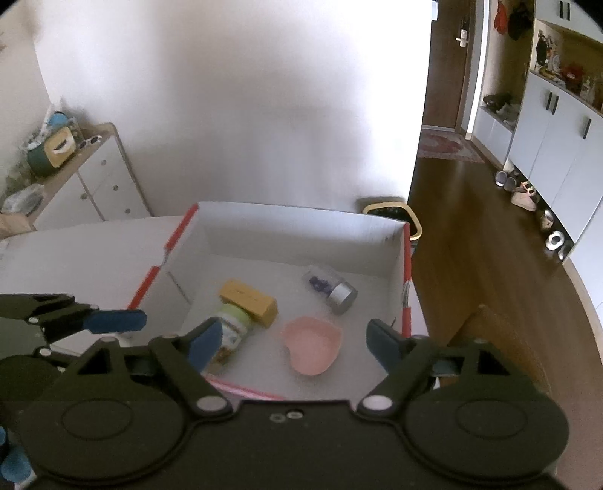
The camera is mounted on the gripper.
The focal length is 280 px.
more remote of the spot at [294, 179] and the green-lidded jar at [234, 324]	the spot at [294, 179]
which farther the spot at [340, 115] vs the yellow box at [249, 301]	the spot at [340, 115]
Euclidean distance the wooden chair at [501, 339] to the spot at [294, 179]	1028 millimeters
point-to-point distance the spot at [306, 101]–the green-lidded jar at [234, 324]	886 millimeters
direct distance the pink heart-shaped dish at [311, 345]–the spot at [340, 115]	905 millimeters
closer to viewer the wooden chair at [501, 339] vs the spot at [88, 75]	the wooden chair at [501, 339]
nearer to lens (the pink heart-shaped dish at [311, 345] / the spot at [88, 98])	the pink heart-shaped dish at [311, 345]
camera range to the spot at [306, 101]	907 millimeters
